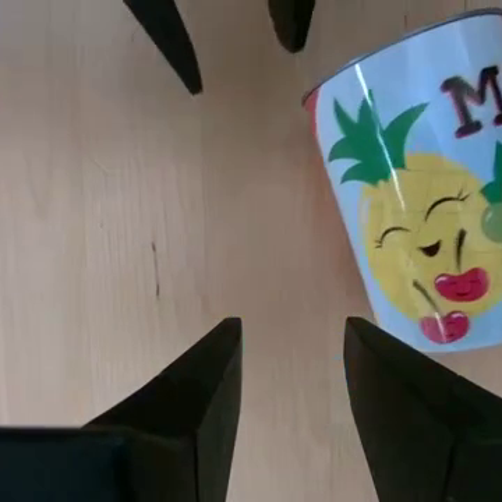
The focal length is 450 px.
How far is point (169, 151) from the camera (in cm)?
17.5
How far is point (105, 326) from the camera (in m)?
0.177
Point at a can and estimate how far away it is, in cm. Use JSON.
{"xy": [427, 131], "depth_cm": 12.6}
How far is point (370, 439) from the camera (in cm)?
8.8
